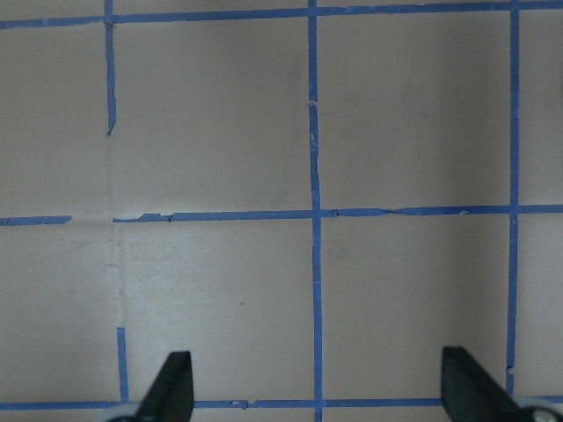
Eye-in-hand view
### At what distance from the camera does the point at (398, 83) appear in m? Return JSON.
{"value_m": 0.486}

### Under 0.9 metres from the camera, the point at (169, 285)? Return JSON.
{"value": true}

### What's the distance from my viewpoint to the point at (355, 262) in m? Return JSON.
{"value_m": 0.502}

### I need to know: is the point at (424, 341) over 1.3 metres from the camera? Return JSON.
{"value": false}

### How far is the point at (272, 304) from me, looking through this camera in m? Return JSON.
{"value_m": 0.508}

### How far from the camera would you say the point at (264, 237) is in m? Return JSON.
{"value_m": 0.502}

### Need depth of the point at (535, 148) from the camera. I need it in m. Return JSON.
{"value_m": 0.487}

